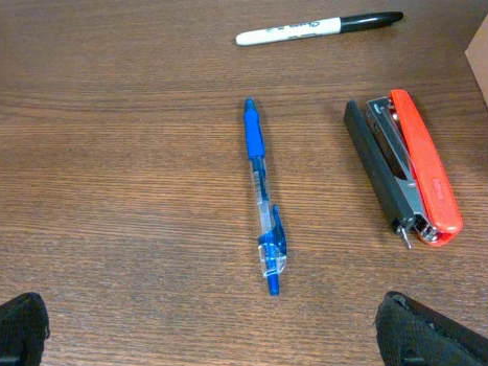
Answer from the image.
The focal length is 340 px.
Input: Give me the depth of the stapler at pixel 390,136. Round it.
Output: 21 cm
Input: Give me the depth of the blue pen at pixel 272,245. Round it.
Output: 19 cm
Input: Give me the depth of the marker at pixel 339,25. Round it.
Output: 28 cm
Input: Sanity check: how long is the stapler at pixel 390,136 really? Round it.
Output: 10 cm
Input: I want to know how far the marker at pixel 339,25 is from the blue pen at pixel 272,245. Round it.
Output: 20 cm
